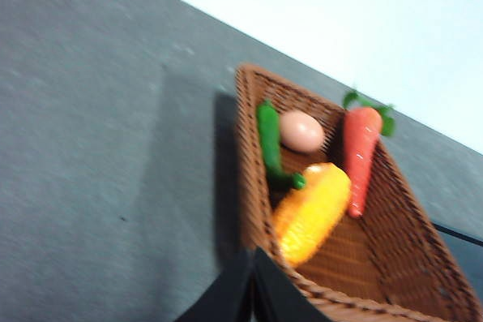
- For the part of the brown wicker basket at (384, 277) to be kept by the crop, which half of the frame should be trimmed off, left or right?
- left
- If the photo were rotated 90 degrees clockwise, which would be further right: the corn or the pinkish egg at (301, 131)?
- the pinkish egg
